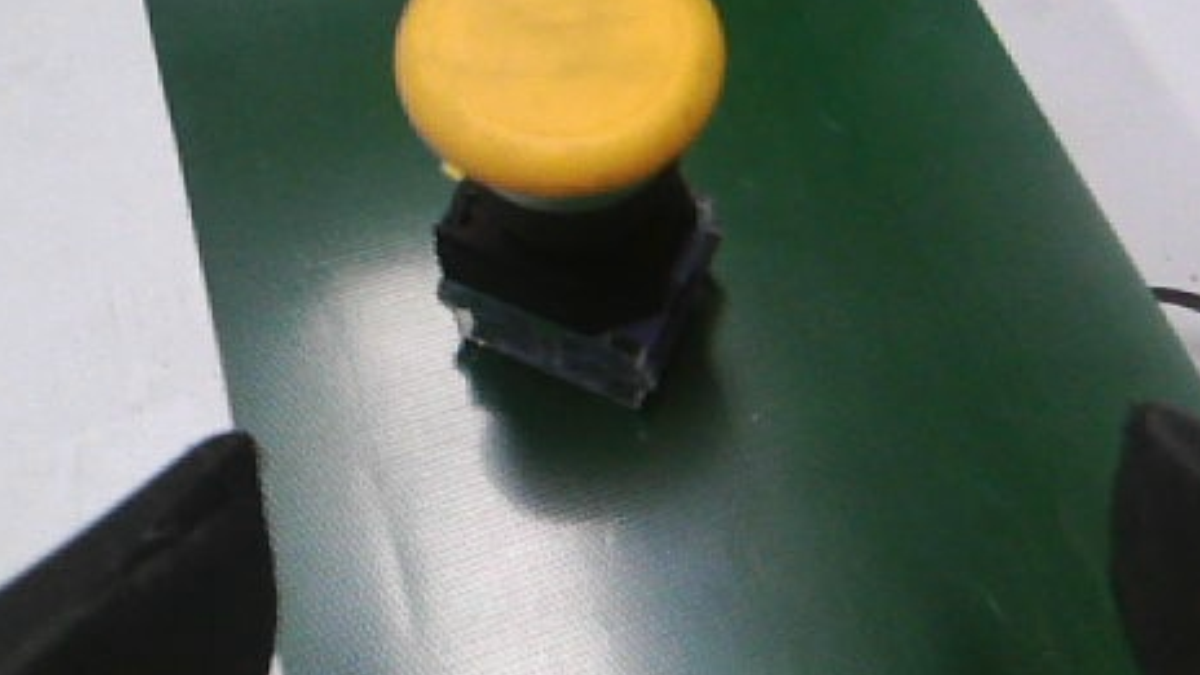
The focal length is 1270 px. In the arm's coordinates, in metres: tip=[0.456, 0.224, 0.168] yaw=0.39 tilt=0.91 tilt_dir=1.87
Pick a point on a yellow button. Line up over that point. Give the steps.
Yellow button: at (565, 135)
Where the gripper would land: (659, 668)
Gap right in the picture ≈ -0.015 m
Gap up in the picture ≈ 0.040 m
Picture right, in the arm's axes = (cos(yaw), sin(yaw)) = (cos(0.39), sin(0.39)) = (0.925, 0.380)
Picture up, in the arm's axes = (-sin(yaw), cos(yaw)) = (-0.380, 0.925)
Move = gap right × picture right + gap up × picture up = -0.015 × (0.925, 0.380) + 0.040 × (-0.380, 0.925) = (-0.029, 0.031) m
Goal = tip + move = (0.456, 0.224) + (-0.029, 0.031) = (0.427, 0.255) m
Length of the move = √((-0.029)² + 0.031²) = 0.042 m
Already lined up (within 0.02 m)? 0.042 ≥ 0.02, so no
